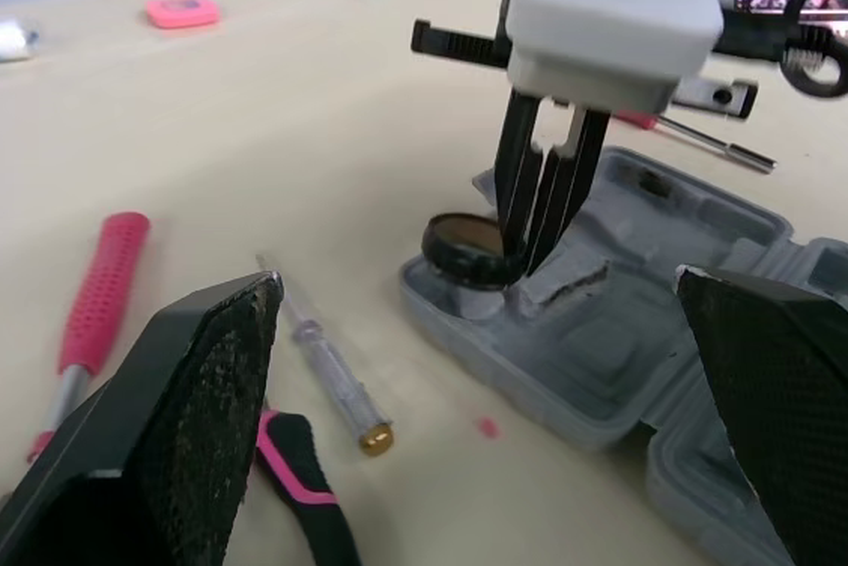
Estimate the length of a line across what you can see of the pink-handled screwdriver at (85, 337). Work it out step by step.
Actual size ≈ 1.9 cm
Endpoints: (65, 331), (111, 346)
Apparent size = sqrt((111 - 65)^2 + (346 - 331)^2) = 48 px
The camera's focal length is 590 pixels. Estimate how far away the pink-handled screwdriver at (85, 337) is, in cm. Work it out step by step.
Depth = focal length * actual size / apparent size = 590 * 1.9 / 48 = 23.4 cm
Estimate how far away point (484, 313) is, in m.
0.255
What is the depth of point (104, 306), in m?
0.248
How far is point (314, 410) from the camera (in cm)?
22.6
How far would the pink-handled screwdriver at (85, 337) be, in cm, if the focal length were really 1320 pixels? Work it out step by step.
Depth = focal length * actual size / apparent size = 1320 * 1.9 / 48 = 52.2 cm
